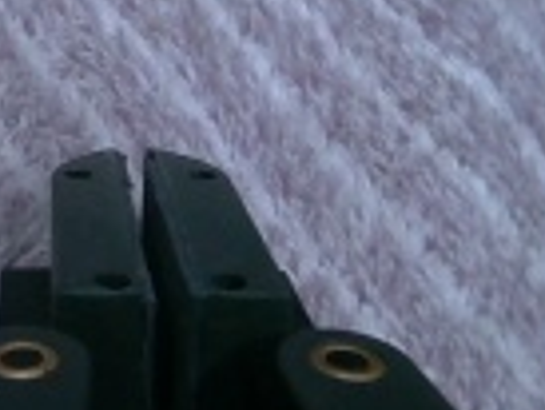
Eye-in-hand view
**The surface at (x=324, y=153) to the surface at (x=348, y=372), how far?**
6.6 cm

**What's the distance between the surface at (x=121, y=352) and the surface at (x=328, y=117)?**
7.0 cm

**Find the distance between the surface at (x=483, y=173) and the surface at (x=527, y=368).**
3.2 cm

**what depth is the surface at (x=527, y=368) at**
12.6 cm

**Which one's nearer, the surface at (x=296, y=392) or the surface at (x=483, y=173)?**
the surface at (x=296, y=392)

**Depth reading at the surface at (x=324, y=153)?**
13.3 cm

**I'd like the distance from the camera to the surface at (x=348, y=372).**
7.0 cm

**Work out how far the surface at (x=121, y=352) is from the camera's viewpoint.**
7.5 cm

